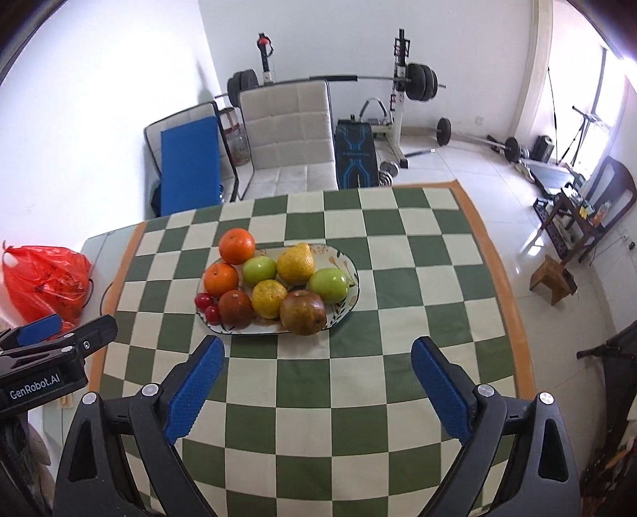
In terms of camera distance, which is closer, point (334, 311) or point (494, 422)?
point (494, 422)

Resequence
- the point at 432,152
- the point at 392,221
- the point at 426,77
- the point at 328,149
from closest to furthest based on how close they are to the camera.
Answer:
the point at 392,221 → the point at 328,149 → the point at 426,77 → the point at 432,152

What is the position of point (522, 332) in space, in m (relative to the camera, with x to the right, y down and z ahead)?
(0.373, 0.113, 0.318)

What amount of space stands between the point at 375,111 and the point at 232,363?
2171 millimetres

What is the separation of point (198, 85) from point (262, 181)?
3.698 feet

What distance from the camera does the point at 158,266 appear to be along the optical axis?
18.39 inches

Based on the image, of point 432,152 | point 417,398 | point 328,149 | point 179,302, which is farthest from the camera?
point 432,152

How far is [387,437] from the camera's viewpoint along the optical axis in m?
0.27

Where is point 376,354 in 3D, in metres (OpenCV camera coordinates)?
(0.089, 0.125, 0.342)

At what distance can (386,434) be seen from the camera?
0.906 feet

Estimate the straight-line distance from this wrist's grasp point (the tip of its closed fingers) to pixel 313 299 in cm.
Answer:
19.3

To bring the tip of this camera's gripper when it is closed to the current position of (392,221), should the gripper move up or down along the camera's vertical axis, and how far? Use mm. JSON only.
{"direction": "up", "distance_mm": 135}

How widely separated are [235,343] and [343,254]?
0.23 m

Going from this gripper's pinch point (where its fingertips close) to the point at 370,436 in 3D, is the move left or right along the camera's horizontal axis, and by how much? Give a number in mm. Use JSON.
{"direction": "right", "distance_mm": 74}

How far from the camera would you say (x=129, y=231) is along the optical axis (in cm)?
54.9

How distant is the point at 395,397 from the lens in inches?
11.95

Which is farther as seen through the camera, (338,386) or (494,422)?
(338,386)

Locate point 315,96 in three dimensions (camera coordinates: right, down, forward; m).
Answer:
(-0.003, -0.722, 0.839)

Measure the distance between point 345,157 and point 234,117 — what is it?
0.98 meters

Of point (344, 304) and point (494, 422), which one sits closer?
point (494, 422)

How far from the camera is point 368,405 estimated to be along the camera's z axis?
0.30 meters

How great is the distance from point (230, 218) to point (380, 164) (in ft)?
5.17

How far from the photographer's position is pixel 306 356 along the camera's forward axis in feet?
1.15

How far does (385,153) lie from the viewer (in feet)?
6.04

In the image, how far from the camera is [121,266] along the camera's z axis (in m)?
0.48

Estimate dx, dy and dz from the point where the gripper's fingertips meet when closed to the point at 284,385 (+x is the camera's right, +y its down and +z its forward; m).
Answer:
(-0.047, 0.131, 0.199)

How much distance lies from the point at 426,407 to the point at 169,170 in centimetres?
119.2
